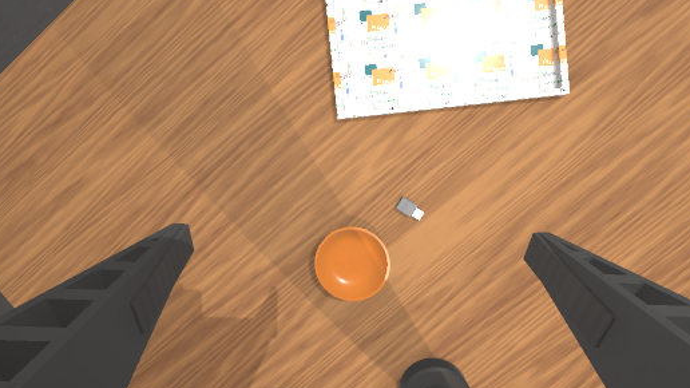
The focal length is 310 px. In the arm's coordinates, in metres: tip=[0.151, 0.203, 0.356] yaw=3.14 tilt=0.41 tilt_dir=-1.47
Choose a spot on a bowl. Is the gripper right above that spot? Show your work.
Bowl: pixel (352, 264)
Going straight down, the gripper lands at: (345, 169)
Gap right in the image ≈ 0.012 m
Gap up in the image ≈ -0.124 m
Image right, in the arm's axes = (cos(yaw), sin(yaw)) = (cos(3.14), sin(3.14)) = (-1.000, 0.002)
Image up, in the arm's axes = (-sin(yaw), cos(yaw)) = (-0.002, -1.000)
Move = gap right · image right + gap up · image up = 0.012 · (-1.000, 0.002) + (-0.124) · (-0.002, -1.000) = (-0.012, 0.124) m
Target = tip + move = (0.151, 0.203) + (-0.012, 0.124) = (0.139, 0.327) m
Length of the move = √((-0.012)² + 0.124²) = 0.125 m
Lined up (within 0.02 m)? 0.125 ≥ 0.02, so no
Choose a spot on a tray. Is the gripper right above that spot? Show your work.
Tray: pixel (447, 31)
Going straight down, the gripper lands at: (345, 169)
Gap right in the image ≈ 0.124 m
Gap up in the image ≈ 0.178 m
Image right, in the arm's axes = (cos(yaw), sin(yaw)) = (cos(3.14), sin(3.14)) = (-1.000, 0.002)
Image up, in the arm's axes = (-sin(yaw), cos(yaw)) = (-0.002, -1.000)
Move = gap right · image right + gap up · image up = 0.124 · (-1.000, 0.002) + 0.178 · (-0.002, -1.000) = (-0.124, -0.178) m
Target = tip + move = (0.151, 0.203) + (-0.124, -0.178) = (0.027, 0.025) m
Length of the move = √((-0.124)² + (-0.178)²) = 0.217 m
Lined up (within 0.02 m)? 0.217 ≥ 0.02, so no
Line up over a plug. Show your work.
Plug: pixel (409, 208)
Going straight down, the gripper lands at: (345, 169)
Gap right in the image ≈ 0.083 m
Gap up in the image ≈ -0.047 m
Image right, in the arm's axes = (cos(yaw), sin(yaw)) = (cos(3.14), sin(3.14)) = (-1.000, 0.002)
Image up, in the arm's axes = (-sin(yaw), cos(yaw)) = (-0.002, -1.000)
Move = gap right · image right + gap up · image up = 0.083 · (-1.000, 0.002) + (-0.047) · (-0.002, -1.000) = (-0.083, 0.047) m
Target = tip + move = (0.151, 0.203) + (-0.083, 0.047) = (0.068, 0.250) m
Length of the move = √((-0.083)² + 0.047²) = 0.095 m
Lined up before moving (within 0.02 m)? 0.095 ≥ 0.02, so no
